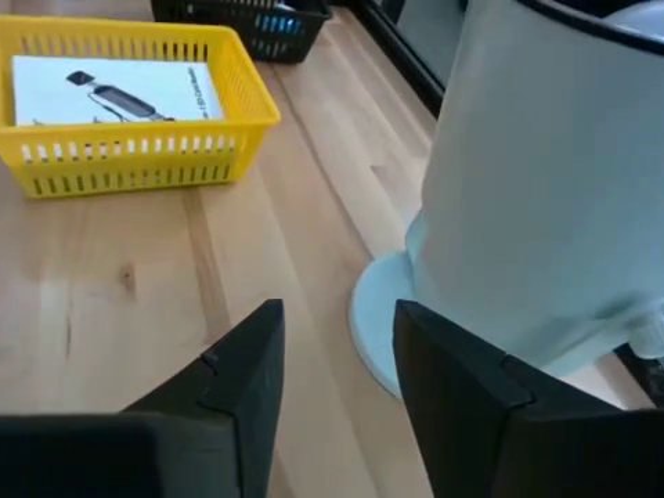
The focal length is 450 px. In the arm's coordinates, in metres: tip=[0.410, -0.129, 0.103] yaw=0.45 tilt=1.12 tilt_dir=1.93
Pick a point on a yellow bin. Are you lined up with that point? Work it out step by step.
Yellow bin: pixel (80, 159)
Where the gripper would land if lowered straight down: (278, 470)
Offset right in the picture ~ -0.118 m
Offset up in the picture ~ 0.131 m
Picture right, in the arm's axes = (cos(yaw), sin(yaw)) = (cos(0.45), sin(0.45)) = (0.900, 0.435)
Picture up, in the arm's axes = (-sin(yaw), cos(yaw)) = (-0.435, 0.900)
Move = offset right * picture right + offset up * picture up = -0.118 * (0.900, 0.435) + 0.131 * (-0.435, 0.900) = (-0.163, 0.067) m
Target = tip + move = (0.410, -0.129) + (-0.163, 0.067) = (0.247, -0.062) m
Distance to move = sqrt((-0.163)**2 + 0.067**2) = 0.176 m
Lined up (within 0.02 m)? 0.176 >= 0.02, so no
